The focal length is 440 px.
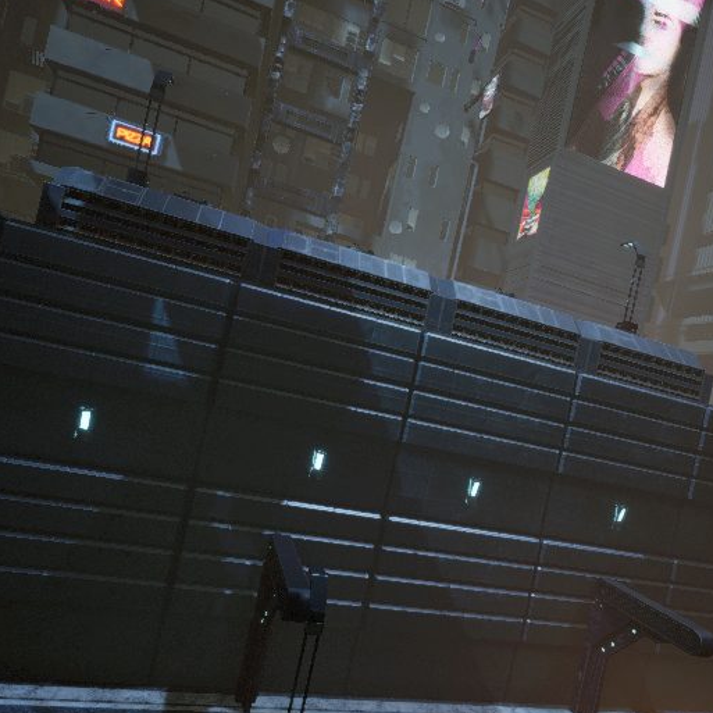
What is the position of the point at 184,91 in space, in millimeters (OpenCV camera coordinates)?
(-8243, -12494, 21552)

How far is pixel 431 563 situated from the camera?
14256 millimetres

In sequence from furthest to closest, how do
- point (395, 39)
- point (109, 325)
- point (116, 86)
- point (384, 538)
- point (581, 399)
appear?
point (395, 39), point (116, 86), point (581, 399), point (384, 538), point (109, 325)

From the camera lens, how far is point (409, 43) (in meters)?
28.4

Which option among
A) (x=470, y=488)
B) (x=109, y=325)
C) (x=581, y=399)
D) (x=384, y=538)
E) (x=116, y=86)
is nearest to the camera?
(x=109, y=325)

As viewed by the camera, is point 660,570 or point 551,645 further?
point 660,570

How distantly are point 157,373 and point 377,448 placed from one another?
694 centimetres

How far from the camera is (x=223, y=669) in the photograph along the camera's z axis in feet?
40.7

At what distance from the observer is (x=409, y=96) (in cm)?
2887

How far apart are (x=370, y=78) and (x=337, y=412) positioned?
917 inches

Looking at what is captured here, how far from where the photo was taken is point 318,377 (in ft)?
43.7

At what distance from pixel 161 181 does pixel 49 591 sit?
59.2ft

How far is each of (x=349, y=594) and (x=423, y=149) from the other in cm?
2538

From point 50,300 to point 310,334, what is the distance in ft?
22.9

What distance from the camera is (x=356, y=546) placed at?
44.3ft

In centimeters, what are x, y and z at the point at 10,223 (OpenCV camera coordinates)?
(-887, -338, 1108)

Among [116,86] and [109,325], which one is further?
[116,86]

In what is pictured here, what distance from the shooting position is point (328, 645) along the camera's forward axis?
1338 centimetres

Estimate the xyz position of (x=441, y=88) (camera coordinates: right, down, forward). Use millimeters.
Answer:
(5064, -16292, 28943)

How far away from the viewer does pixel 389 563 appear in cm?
1383

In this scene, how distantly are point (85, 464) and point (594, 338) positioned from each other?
17.5m

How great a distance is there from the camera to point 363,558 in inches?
534

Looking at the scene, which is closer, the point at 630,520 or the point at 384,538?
the point at 384,538
